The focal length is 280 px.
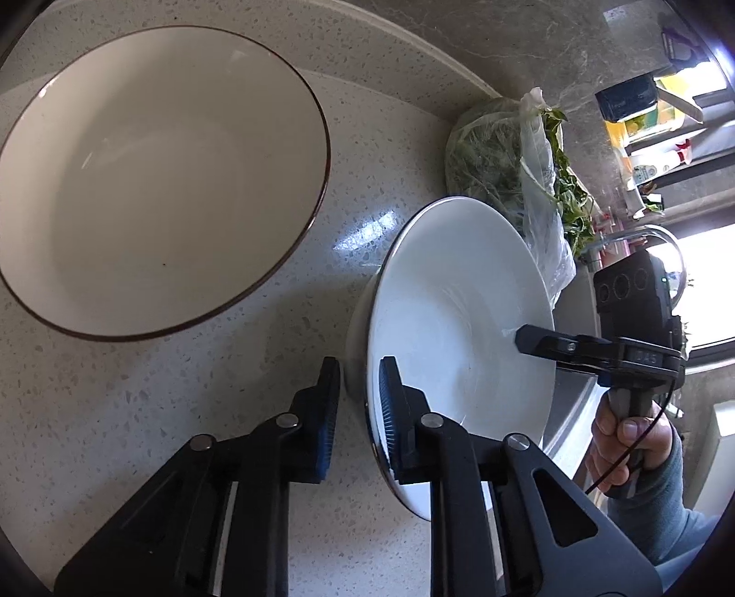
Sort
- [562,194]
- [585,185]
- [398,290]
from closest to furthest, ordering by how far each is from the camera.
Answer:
1. [398,290]
2. [562,194]
3. [585,185]

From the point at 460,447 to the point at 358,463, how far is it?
0.347 feet

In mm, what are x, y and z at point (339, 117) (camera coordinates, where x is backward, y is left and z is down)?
(-166, 15, -128)

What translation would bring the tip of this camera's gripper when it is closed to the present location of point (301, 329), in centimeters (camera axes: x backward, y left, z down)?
(-0.8, 2.9, -2.1)

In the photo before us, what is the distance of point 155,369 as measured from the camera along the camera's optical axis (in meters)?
0.097

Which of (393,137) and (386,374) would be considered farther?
(393,137)

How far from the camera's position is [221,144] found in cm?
10.1

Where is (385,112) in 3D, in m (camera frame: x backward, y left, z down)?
(-0.192, -0.020, -0.153)

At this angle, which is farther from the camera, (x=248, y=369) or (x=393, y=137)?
(x=393, y=137)

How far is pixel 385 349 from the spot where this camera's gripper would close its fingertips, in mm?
18

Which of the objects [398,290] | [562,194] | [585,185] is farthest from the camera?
[585,185]

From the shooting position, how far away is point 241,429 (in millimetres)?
115

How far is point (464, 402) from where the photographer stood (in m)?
0.162

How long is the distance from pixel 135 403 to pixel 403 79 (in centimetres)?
27.2

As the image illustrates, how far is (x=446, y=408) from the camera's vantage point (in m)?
0.156

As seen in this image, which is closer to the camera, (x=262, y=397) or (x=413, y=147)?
(x=262, y=397)

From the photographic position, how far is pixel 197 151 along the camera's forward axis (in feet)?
0.313

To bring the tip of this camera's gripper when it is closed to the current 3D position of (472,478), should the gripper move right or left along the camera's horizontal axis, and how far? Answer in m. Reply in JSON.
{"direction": "right", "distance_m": 0.026}

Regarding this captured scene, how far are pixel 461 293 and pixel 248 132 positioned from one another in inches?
5.76

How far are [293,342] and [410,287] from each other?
67 millimetres

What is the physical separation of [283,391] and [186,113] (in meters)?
0.143

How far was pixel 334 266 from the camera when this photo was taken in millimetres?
154

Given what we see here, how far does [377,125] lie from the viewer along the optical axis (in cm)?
18.5

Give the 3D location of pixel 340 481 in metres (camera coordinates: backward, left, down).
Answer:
(-0.138, 0.012, 0.103)

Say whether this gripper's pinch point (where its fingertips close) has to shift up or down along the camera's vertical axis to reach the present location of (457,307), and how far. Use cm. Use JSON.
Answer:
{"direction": "up", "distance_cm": 3.1}

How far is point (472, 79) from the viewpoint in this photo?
0.174 metres

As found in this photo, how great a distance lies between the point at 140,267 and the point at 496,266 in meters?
0.182
